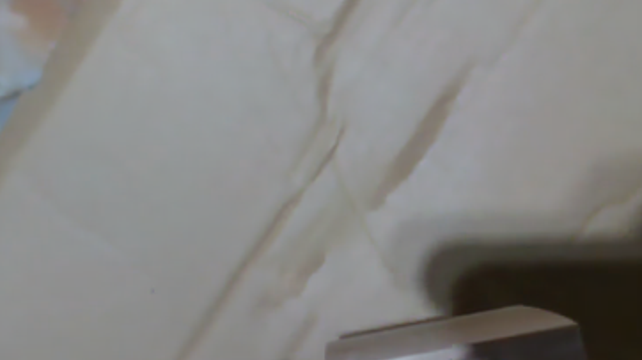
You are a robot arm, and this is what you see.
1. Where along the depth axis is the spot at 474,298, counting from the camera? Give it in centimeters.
27 centimeters
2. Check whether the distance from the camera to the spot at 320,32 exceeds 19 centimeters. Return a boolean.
true
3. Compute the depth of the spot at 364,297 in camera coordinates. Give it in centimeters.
27 centimeters
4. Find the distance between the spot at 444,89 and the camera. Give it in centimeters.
27 centimeters
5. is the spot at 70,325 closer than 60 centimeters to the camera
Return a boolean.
true
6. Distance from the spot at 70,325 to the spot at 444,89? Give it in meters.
0.15 meters
